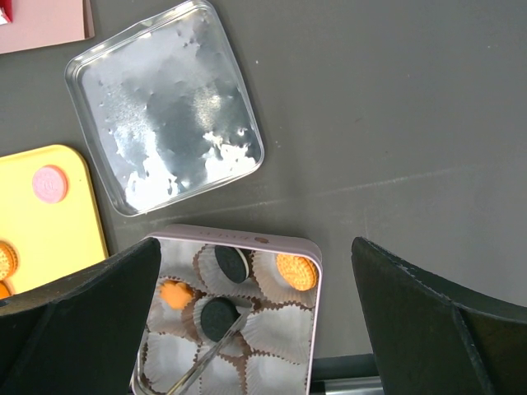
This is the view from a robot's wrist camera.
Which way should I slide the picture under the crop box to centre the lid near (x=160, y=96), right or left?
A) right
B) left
A) right
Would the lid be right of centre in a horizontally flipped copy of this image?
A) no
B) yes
B) yes
